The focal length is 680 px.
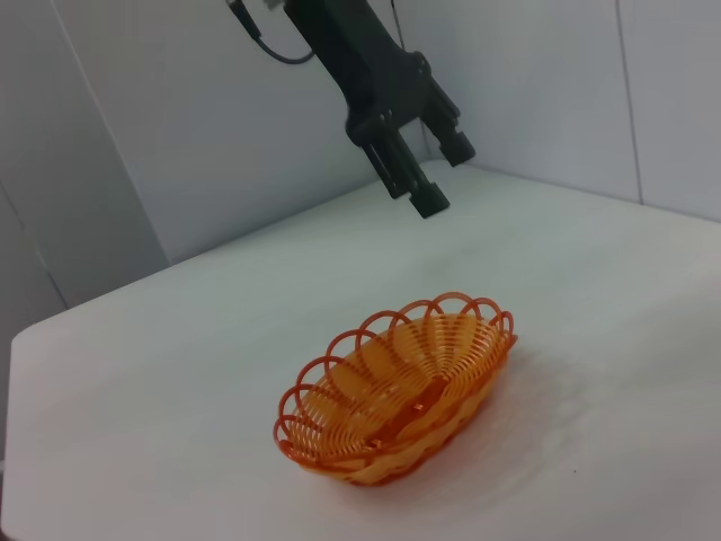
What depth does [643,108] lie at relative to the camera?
0.627m

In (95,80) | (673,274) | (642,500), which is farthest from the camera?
(95,80)

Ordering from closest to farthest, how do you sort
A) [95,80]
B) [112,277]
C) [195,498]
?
[195,498] → [95,80] → [112,277]

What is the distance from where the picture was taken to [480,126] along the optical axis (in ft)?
2.947

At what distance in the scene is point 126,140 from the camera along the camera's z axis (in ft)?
2.863

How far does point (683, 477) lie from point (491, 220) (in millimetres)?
430

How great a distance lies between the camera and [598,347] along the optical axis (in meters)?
0.486

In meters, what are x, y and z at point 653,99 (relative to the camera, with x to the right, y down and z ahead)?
(0.254, -0.153, 0.611)

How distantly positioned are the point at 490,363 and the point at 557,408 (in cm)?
5.0

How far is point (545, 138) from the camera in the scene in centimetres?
77.9

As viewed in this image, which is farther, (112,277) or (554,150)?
(112,277)

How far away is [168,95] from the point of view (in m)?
0.879

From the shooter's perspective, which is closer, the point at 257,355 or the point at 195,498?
the point at 195,498

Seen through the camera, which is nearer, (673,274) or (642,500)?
(642,500)

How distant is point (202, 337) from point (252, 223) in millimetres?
314

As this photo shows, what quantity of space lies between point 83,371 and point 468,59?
1.895ft

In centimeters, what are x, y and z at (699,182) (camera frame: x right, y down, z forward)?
(29.0, -7.9, 60.4)

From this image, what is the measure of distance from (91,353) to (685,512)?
23.56 inches

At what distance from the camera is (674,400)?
41.4cm

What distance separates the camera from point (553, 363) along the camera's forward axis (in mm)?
483

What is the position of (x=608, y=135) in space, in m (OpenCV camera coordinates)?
(0.239, -0.135, 0.682)

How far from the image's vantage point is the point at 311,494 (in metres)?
0.430

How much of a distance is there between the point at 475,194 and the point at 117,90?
46.2 centimetres
